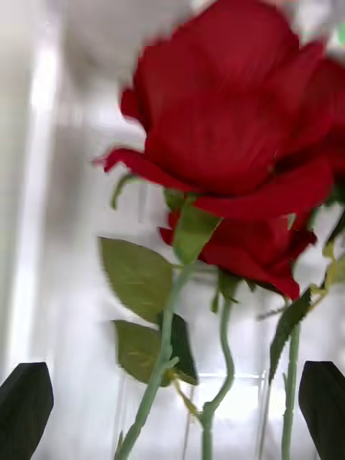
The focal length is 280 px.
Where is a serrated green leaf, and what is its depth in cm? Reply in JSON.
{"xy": [144, 282], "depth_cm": 18.3}
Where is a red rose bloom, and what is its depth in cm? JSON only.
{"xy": [269, 251], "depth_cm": 14.0}
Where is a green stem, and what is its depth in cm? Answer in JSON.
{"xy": [172, 300], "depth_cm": 17.5}
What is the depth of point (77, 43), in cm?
17.1
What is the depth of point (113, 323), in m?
0.192
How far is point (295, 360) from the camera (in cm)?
20.3
